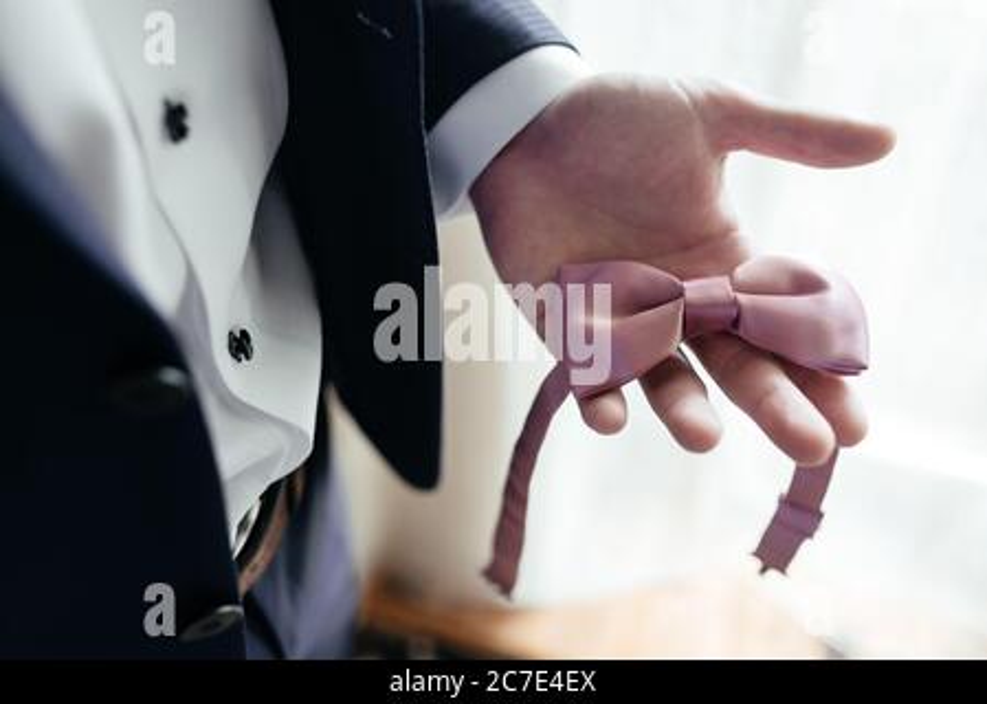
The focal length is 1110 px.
Q1. Measure the straight-line distance from the surface at (18,588) to the shirt cuff near (495,119). (Unit: cm) Return JSON.
A1. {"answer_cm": 22.9}

Q2. How far from the surface at (972,399) is the surface at (794,317), in cm? Return JSON.
A2. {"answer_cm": 17.2}

Q3. Judge whether the shirt cuff near (495,119) lies more than 20 cm away from the camera. Return JSON.
A3. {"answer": true}

Q4. farther from camera: the surface at (972,399) than the surface at (794,317)? Return JSON.
A4. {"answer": true}

Q5. Of the surface at (392,251) and the surface at (18,588), which one is farther from the camera? Return JSON.
A5. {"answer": "surface at (392,251)"}

